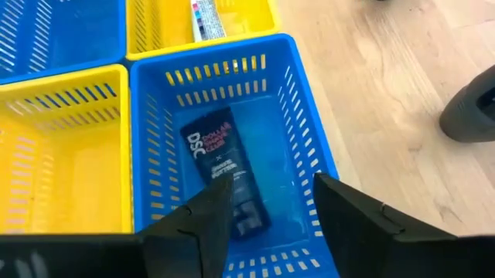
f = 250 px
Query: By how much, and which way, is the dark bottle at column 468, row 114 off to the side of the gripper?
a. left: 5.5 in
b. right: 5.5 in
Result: b.
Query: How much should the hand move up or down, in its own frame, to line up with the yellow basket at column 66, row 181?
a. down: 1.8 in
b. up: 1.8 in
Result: a.
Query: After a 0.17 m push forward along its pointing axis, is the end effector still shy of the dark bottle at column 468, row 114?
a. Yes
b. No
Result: b.
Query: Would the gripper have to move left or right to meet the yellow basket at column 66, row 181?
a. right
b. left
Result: b.
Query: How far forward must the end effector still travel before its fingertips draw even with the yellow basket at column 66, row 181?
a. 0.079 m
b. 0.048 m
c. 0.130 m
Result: a.
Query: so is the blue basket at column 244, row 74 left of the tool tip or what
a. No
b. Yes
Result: b.
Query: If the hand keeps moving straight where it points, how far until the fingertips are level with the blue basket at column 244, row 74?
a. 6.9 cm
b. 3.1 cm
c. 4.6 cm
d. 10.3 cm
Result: d.
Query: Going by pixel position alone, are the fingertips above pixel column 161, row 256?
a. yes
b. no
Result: a.
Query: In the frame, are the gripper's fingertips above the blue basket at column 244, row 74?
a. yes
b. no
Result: b.
